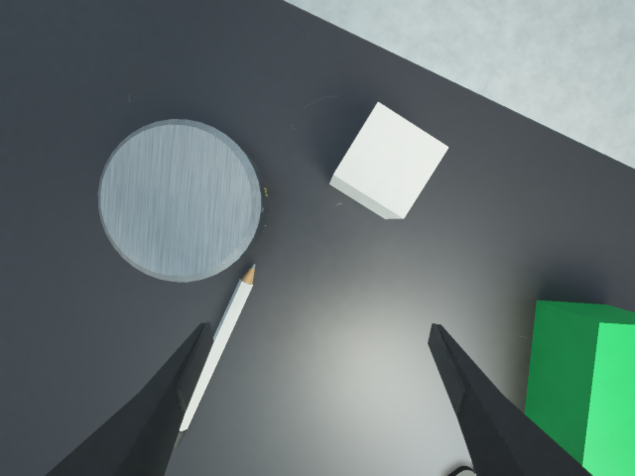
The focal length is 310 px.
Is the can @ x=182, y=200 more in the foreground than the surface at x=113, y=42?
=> yes
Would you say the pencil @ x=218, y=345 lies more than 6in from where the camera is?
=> yes
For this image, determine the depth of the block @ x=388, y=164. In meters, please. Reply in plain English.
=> The range from the camera to the block @ x=388, y=164 is 0.154m.
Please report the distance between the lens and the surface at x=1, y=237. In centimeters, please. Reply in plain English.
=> The surface at x=1, y=237 lies at roughly 19.5cm from the camera.
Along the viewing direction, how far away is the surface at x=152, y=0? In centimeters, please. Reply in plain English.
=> The distance between the lens and the surface at x=152, y=0 is 18.8cm.
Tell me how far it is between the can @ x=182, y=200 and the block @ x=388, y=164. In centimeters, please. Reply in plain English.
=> The real-world distance between the can @ x=182, y=200 and the block @ x=388, y=164 is approximately 10.6cm.
